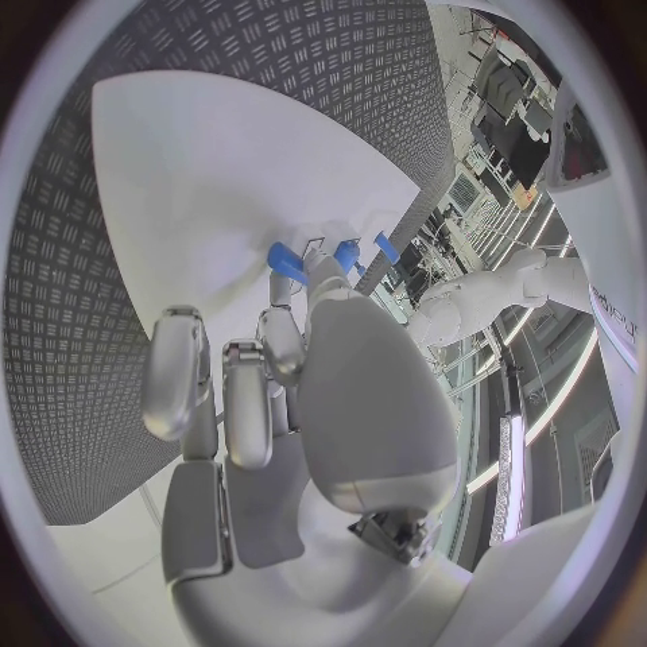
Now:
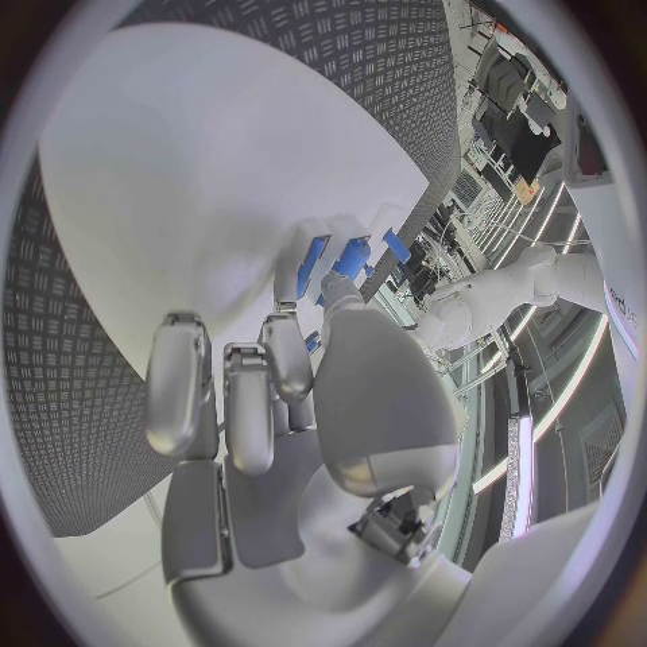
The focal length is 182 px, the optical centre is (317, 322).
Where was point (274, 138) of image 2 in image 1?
[276, 161]
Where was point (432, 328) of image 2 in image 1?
[420, 325]
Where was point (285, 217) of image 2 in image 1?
[284, 223]
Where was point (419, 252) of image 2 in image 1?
[416, 255]
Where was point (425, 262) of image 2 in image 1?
[421, 264]
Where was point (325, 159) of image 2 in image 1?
[318, 175]
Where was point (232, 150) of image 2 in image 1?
[244, 172]
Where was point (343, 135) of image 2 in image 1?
[333, 155]
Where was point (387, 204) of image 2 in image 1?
[376, 210]
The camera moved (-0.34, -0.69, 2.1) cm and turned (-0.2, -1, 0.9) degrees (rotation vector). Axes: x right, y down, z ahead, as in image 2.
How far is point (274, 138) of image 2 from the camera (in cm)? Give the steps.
Match in image 1: (276, 161)
Lens distortion: too large to triangulate
Estimated depth ≈ 5.8 cm
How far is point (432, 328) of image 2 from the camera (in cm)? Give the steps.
Match in image 1: (420, 325)
Lens distortion: too large to triangulate
Estimated depth ≈ 30.7 cm
